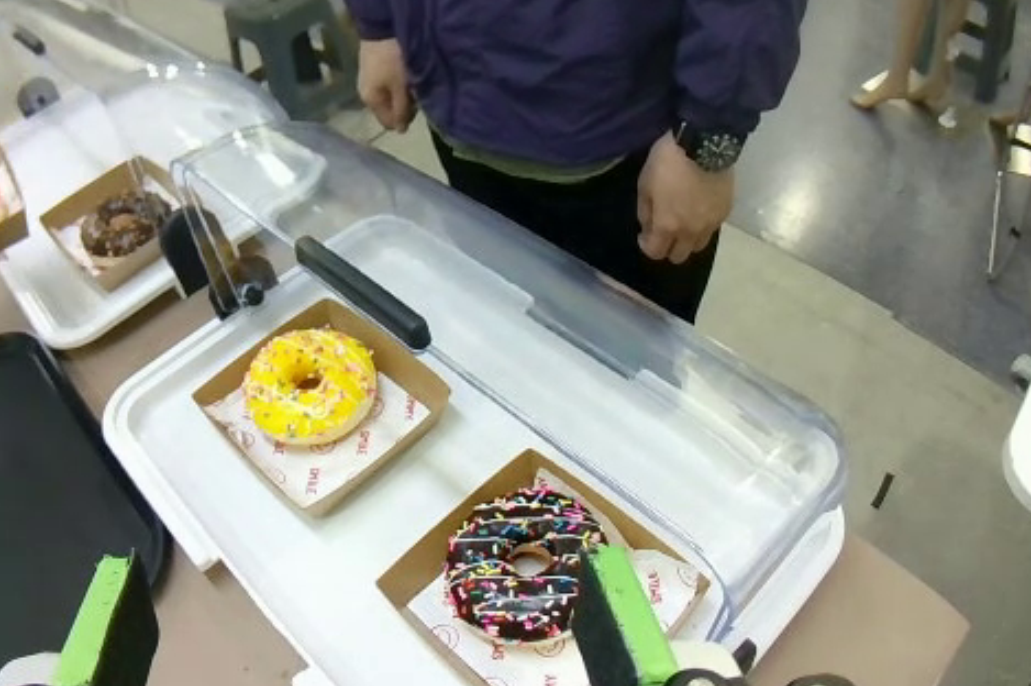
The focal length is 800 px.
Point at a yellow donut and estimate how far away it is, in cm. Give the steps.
Location: (313, 383)
Edge pixels: (245, 388), (377, 388)
Span in the image = 377 - 245 = 132 px
Actual span ≈ 9.3 cm
Depth = focal length · actual span / span in the image = 800 · 9.3 / 132 = 56.4 cm
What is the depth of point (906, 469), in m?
1.334
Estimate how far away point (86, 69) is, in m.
0.641
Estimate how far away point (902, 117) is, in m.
2.068
